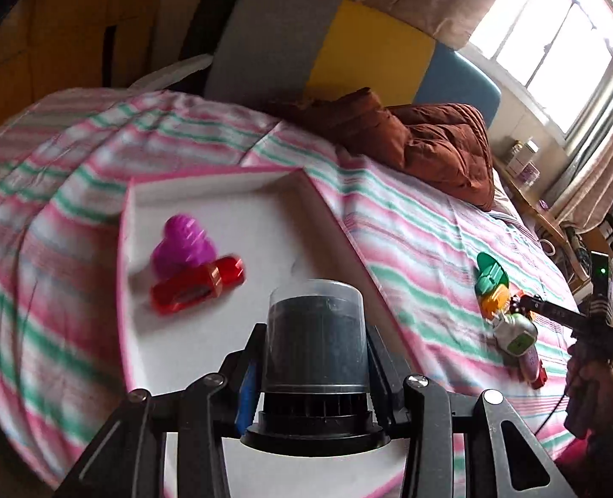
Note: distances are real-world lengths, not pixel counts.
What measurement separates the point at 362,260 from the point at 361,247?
57 mm

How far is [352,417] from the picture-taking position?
0.226ft

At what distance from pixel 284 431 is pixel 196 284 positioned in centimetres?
12.4

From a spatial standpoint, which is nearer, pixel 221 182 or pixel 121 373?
pixel 121 373

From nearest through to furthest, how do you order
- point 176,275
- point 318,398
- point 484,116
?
point 318,398 → point 176,275 → point 484,116

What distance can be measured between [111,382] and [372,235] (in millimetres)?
283

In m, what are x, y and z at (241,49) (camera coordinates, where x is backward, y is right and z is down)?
(-0.718, -0.240, -0.724)

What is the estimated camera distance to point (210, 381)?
0.072 m

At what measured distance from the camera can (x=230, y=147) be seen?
0.321m

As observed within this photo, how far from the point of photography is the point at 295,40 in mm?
695

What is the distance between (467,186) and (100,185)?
2.016 ft

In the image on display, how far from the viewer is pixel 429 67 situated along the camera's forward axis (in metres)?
0.705

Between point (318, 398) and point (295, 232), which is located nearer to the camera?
point (318, 398)

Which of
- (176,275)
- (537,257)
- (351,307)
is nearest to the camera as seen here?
(351,307)

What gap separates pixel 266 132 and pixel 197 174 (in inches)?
6.96

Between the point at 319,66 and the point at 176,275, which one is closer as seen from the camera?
the point at 176,275

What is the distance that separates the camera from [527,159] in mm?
847

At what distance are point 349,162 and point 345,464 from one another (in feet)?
1.275

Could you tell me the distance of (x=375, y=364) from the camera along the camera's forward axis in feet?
0.274

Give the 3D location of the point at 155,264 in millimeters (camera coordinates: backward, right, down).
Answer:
(-185, -122, 11)

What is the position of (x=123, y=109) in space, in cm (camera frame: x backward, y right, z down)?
(-31.8, -31.3, -24.3)

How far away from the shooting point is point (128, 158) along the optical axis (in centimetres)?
26.1

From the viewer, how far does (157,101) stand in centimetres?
35.9
